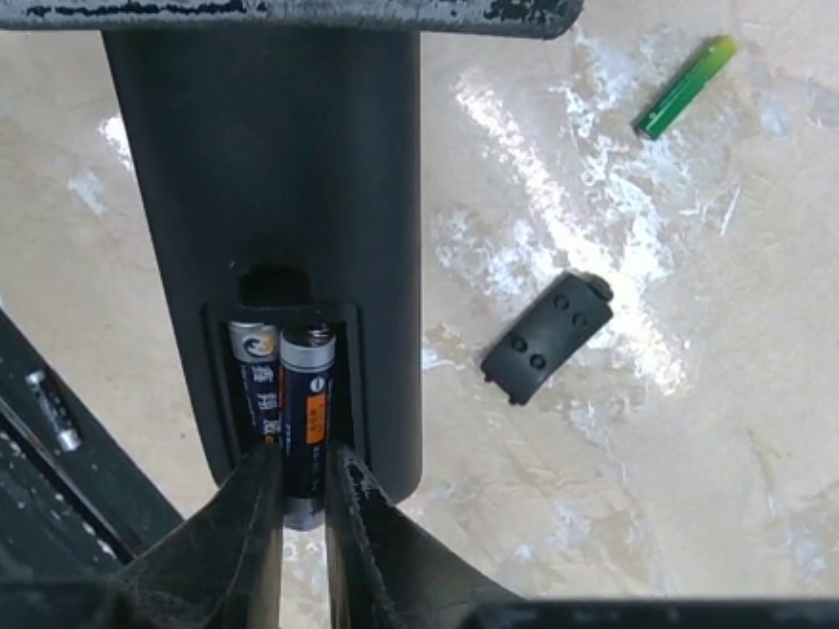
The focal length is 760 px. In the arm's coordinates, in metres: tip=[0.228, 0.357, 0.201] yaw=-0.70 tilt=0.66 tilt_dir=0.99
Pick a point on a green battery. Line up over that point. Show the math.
Green battery: at (713, 56)
Going straight down, the gripper lands at: (304, 455)
Error right in the image ≈ 0.139 m
Error up in the image ≈ 0.102 m
Image right, in the arm's axes = (cos(yaw), sin(yaw)) = (cos(-0.70), sin(-0.70)) = (0.765, -0.644)
Image up, in the arm's axes = (-sin(yaw), cos(yaw)) = (0.644, 0.765)
Move = error right × image right + error up × image up = 0.139 × (0.765, -0.644) + 0.102 × (0.644, 0.765) = (0.172, -0.011) m
Goal = tip + move = (0.228, 0.357) + (0.172, -0.011) = (0.400, 0.346) m
Length of the move = √(0.172² + (-0.011)²) = 0.172 m
Lined up before moving (within 0.02 m)? 0.172 ≥ 0.02, so no
